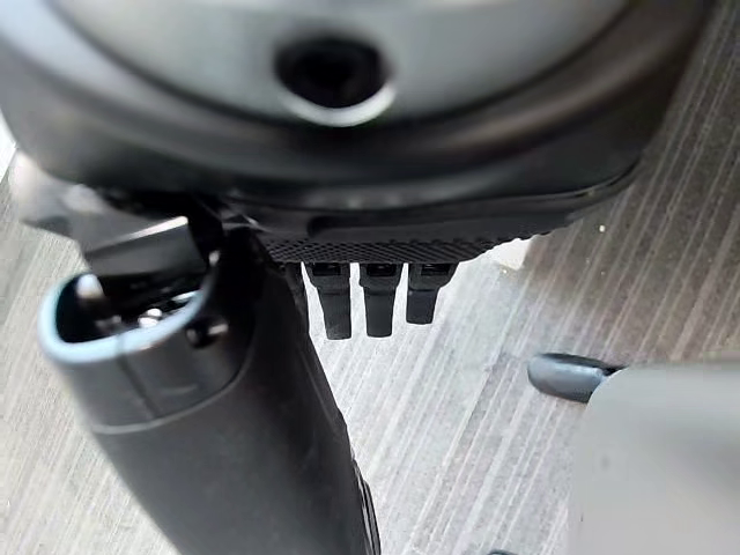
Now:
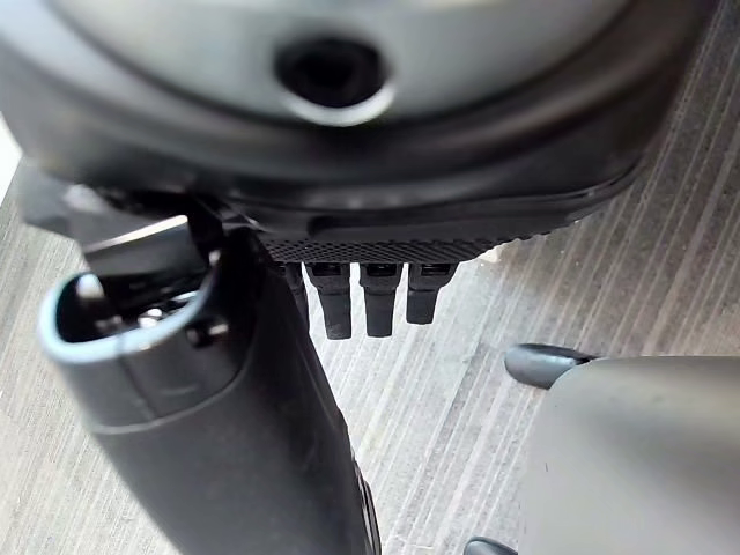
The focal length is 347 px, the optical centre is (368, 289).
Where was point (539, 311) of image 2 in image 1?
[563, 320]
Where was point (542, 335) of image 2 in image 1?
[566, 345]
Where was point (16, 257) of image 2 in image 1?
[14, 249]
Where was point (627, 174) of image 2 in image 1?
on the gripper
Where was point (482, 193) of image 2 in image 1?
on the gripper
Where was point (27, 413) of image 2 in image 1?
[20, 413]
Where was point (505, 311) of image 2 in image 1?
[530, 319]
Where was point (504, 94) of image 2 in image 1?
on the gripper
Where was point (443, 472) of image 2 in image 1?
[461, 483]
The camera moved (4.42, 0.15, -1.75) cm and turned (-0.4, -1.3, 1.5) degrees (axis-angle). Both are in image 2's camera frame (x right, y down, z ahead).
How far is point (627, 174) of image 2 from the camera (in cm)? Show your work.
Match in image 1: it moves with the camera, so can't triangulate
Depth by eye ≈ 6.4 cm
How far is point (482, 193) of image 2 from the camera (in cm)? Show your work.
Match in image 1: it moves with the camera, so can't triangulate
Depth by eye ≈ 6.2 cm
